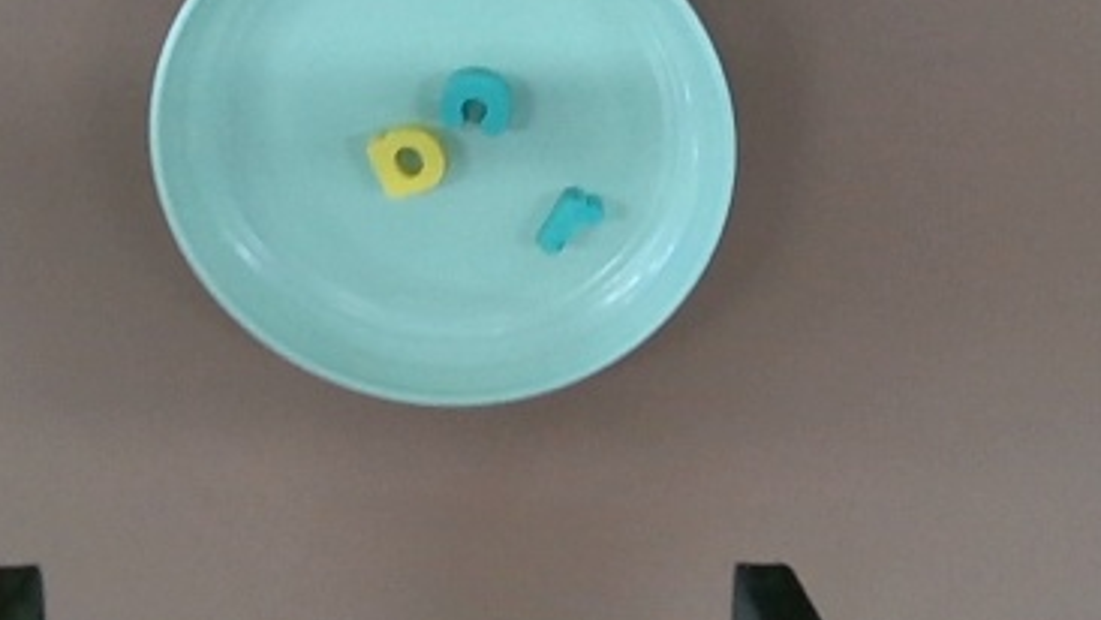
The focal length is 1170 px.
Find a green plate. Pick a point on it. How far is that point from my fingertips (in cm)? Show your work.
Where the fingertips would meet: at (393, 589), depth ≈ 16.4 cm
Green plate: at (320, 37), depth ≈ 39.6 cm
Forward = object depth - fingertip depth = 39.6 - 16.4 = 23.2 cm
Right of the fingertips ≈ -3.9 cm
Down from the fingertips ≈ -10.0 cm
Total distance = √(forward² + right² + down²) = √(23.2² + (-3.9)² + (-10.0)²) = 25.6 cm
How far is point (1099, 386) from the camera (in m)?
0.441
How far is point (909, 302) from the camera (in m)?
0.431
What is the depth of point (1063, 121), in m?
0.397
